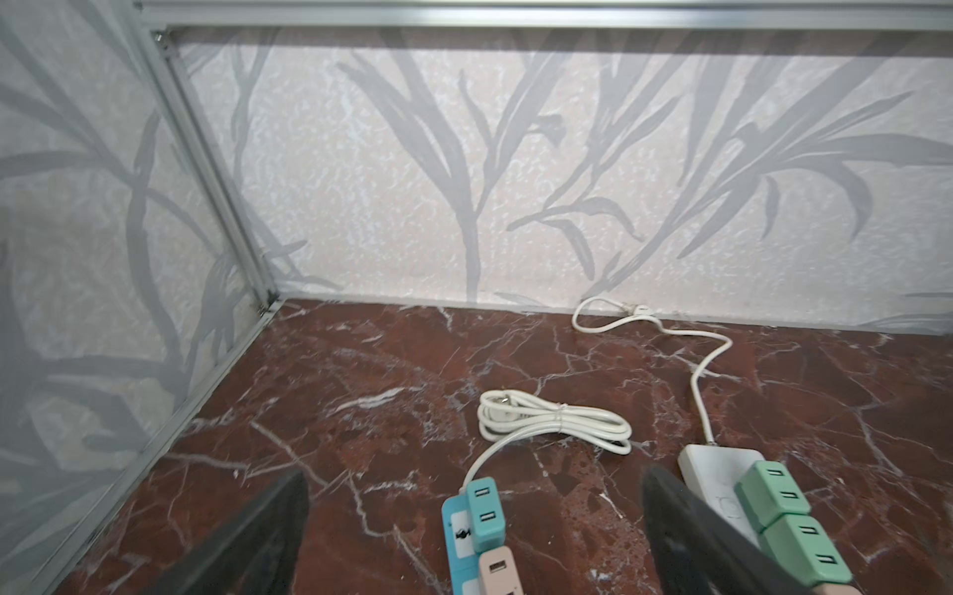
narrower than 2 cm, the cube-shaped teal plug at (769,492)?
No

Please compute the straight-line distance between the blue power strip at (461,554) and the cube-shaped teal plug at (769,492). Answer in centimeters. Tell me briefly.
Straight line: 26.9 cm.

